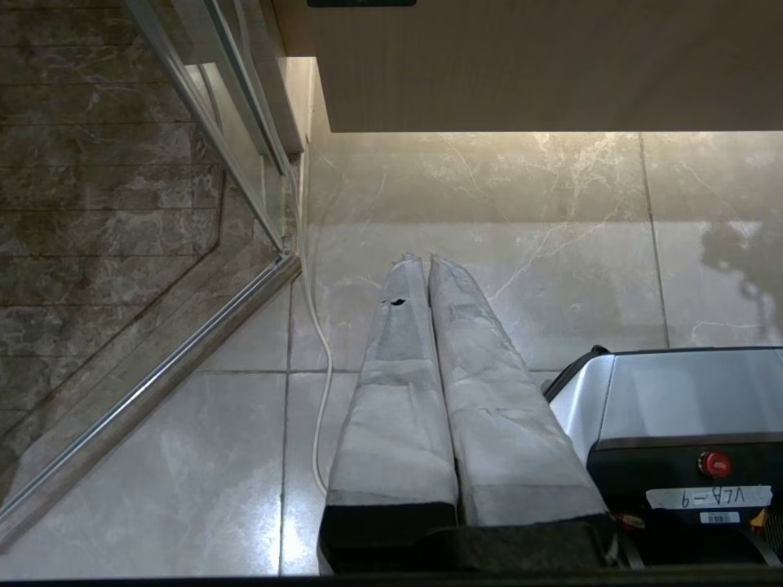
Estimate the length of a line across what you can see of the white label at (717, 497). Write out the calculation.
Real size ≈ 12.5 cm
Edges: (648, 500), (772, 495)
Size in pixels = √((772 − 648)² + (500 − 495)²) = 124 px
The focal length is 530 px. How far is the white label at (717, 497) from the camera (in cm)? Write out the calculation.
Distance from the camera = focal length × real size ÷ size in pixels = 530 × 12.5 ÷ 124 = 53.4 cm
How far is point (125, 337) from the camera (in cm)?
80.1
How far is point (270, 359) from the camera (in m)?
0.814
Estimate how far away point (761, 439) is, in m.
0.538
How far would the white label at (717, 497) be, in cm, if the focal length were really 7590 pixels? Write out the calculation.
Distance from the camera = focal length × real size ÷ size in pixels = 7590 × 12.5 ÷ 124 = 765.1 cm
